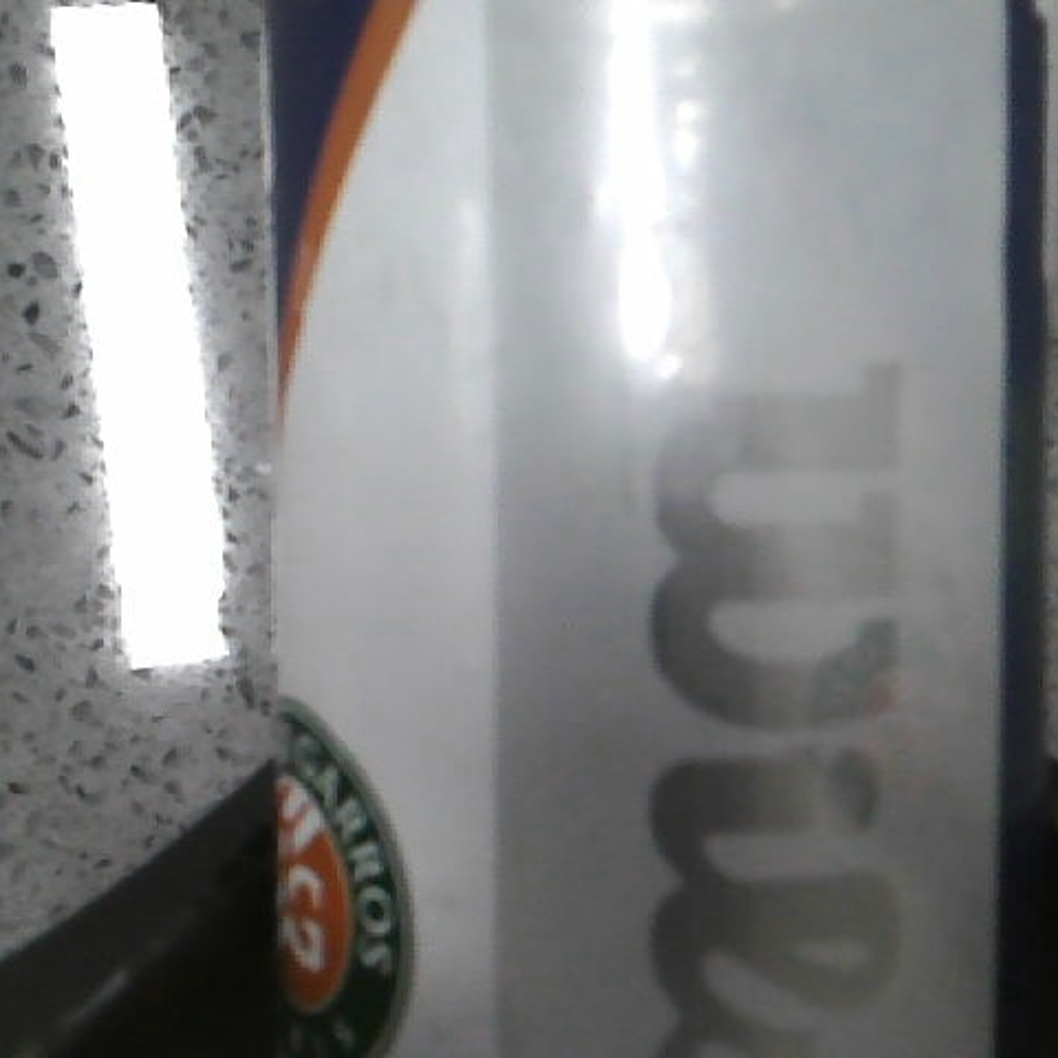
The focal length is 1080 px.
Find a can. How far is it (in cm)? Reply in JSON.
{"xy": [657, 594], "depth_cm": 6.9}
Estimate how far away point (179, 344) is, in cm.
14.0
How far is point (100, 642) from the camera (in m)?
0.139
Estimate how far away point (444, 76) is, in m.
0.068
